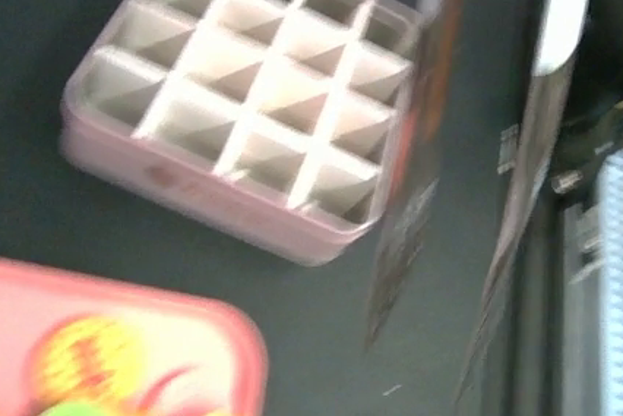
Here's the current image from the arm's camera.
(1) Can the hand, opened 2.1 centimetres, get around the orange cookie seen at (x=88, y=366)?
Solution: Nope.
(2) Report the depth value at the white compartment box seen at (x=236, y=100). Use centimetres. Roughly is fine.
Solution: Roughly 40 centimetres.
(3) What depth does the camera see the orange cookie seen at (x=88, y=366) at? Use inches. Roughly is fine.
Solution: Roughly 12 inches.
